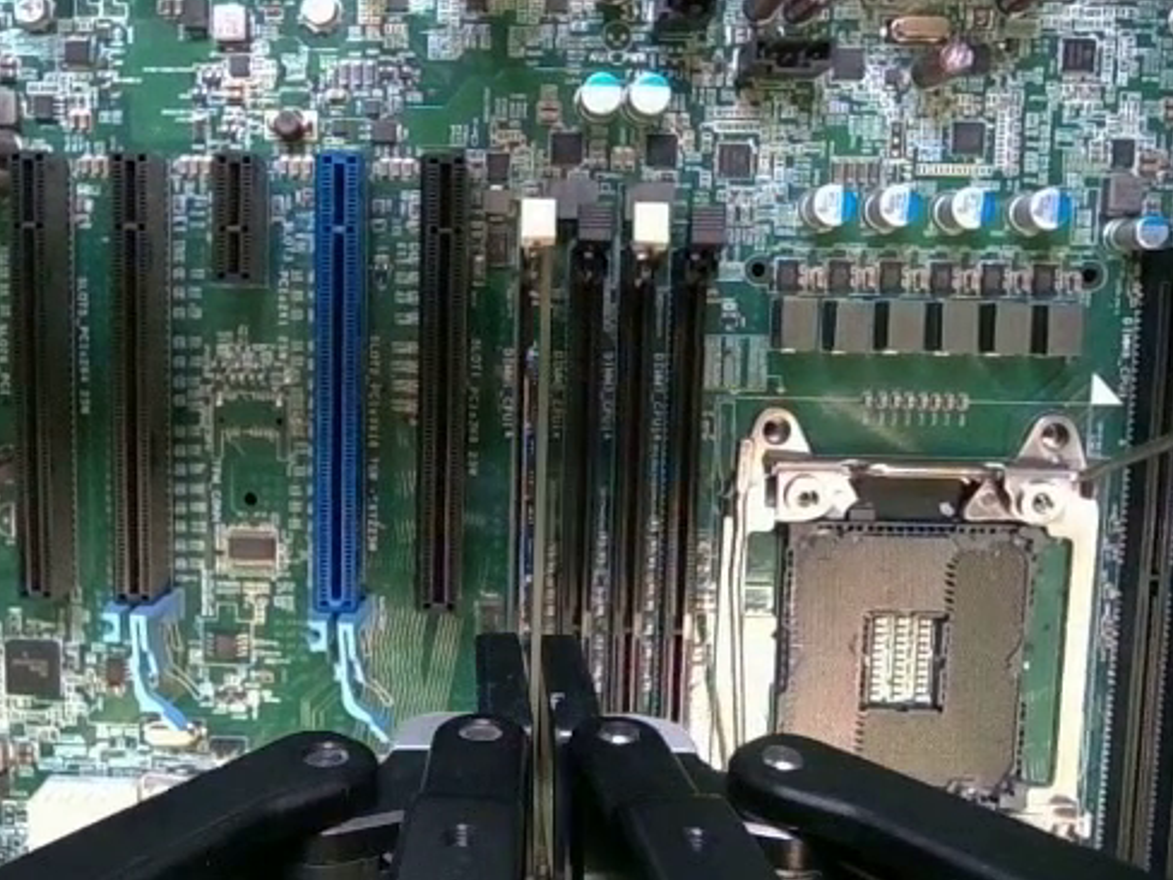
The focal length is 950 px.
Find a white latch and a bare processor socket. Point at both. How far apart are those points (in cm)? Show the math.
White latch: at (534, 222), depth ≈ 17.4 cm
Bare processor socket: at (917, 638), depth ≈ 19.3 cm
Gap across the image ≈ 11.5 cm
Depth gap = 19.3 - 17.4 = 1.9 cm
Straight-line distance = √(gap across the image² + depth gap²) = √(11.5² + 1.9²) = 11.7 cm
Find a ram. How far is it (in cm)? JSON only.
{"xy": [544, 482], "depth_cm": 19.0}
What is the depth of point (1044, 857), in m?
0.08
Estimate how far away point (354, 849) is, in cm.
9.9
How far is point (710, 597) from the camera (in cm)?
19.4
